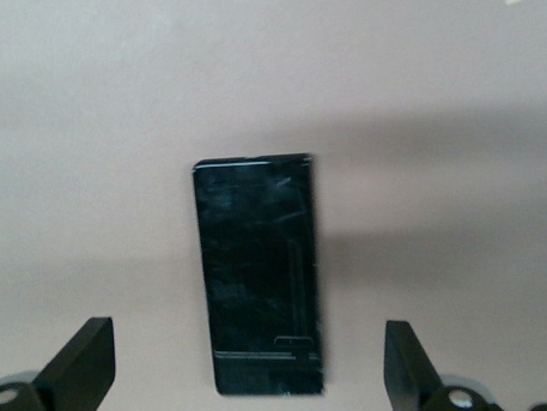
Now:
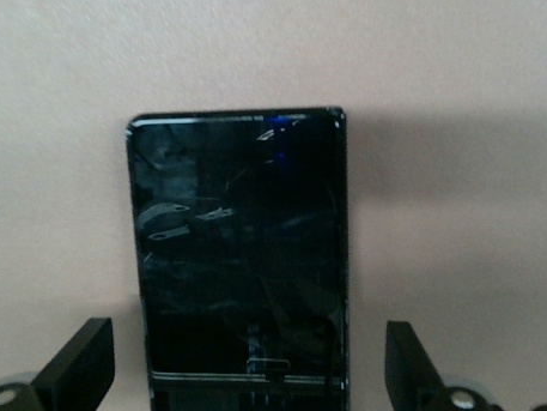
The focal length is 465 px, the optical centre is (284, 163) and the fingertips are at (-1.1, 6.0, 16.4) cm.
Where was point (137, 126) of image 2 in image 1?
[197, 168]
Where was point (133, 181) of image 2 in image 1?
[196, 197]
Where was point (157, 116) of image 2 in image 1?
[208, 162]
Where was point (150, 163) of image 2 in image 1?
[205, 188]
